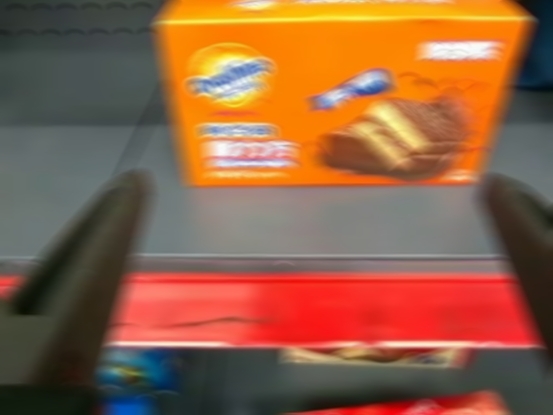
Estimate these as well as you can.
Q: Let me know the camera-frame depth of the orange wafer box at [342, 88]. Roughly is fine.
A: 23 cm
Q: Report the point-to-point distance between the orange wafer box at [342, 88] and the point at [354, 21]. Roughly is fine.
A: 4 cm
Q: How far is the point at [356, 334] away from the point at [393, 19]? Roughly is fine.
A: 17 cm
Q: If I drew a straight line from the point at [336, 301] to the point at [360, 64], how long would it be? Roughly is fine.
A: 13 cm
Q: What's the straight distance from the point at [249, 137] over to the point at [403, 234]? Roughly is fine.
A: 11 cm
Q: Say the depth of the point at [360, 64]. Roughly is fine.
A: 23 cm
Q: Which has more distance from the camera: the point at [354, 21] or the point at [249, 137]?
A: The point at [249, 137]
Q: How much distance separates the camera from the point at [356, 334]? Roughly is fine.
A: 24 cm
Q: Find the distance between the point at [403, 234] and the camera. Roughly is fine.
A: 24 cm
